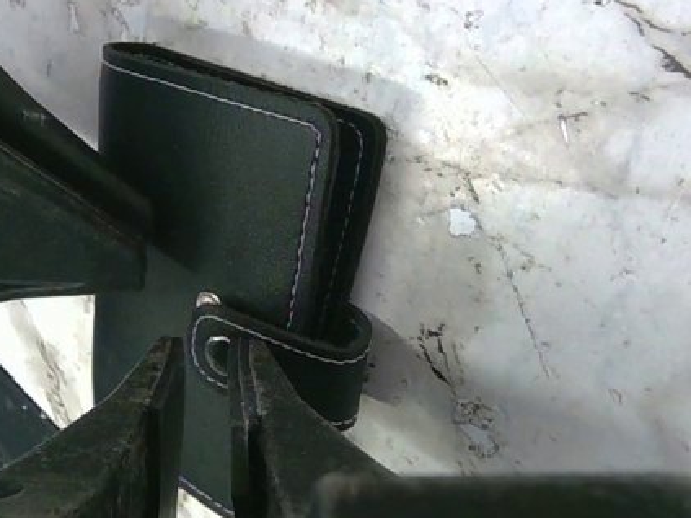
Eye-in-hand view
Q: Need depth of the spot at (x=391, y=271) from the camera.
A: About 15.2 cm.
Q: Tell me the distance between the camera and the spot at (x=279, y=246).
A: About 14.6 cm.
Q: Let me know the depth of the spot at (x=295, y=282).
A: About 14.6 cm.
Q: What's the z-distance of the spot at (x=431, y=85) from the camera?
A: About 13.7 cm.
